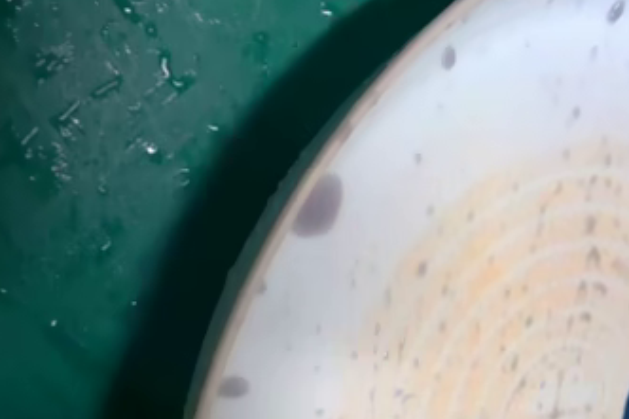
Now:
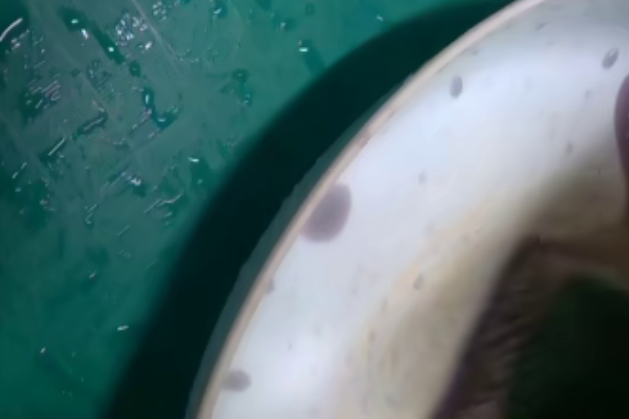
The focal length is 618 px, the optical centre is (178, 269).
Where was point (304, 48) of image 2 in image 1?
[327, 10]
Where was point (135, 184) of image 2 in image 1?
[151, 152]
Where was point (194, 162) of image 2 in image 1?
[213, 129]
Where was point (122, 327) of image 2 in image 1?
[135, 301]
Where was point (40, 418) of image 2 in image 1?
[52, 394]
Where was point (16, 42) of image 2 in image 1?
out of view
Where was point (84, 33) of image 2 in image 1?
out of view
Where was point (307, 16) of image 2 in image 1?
out of view
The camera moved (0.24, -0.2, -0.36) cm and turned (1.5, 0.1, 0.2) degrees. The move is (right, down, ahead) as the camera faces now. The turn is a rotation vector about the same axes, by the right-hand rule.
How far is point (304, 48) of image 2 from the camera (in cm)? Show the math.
Same point in image 1: (327, 10)
Lens distortion: small
With the camera's turn undone = (327, 10) rotated by (-1.5, -0.1, -0.2) degrees = (323, 28)
Disparity in y = 28 - 48 = -20 px
Pixels from centre = 28 - 269 = -241 px
Depth = (focal length * move down - pixels from centre * move ahead) / disparity = (618 * (-0.2) - (-241) * (-0.36)) / (-20) = (-123.6 - 86.76) / (-20) = -210.36 / (-20) = 10.5 cm
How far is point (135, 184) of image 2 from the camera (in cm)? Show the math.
Same point in image 1: (151, 152)
Lens distortion: small
With the camera's turn undone = (151, 152) rotated by (-1.5, -0.1, -0.2) degrees = (150, 169)
Disparity in x = 150 - 135 = 15 px
Pixels from centre = 150 - 178 = -28 px
Depth = (focal length * move right - pixels from centre * move ahead) / disparity = (618 * 0.24 - (-28) * (-0.36)) / 15 = (148.32 - 10.08) / 15 = 138.24 / 15 = 9.2 cm
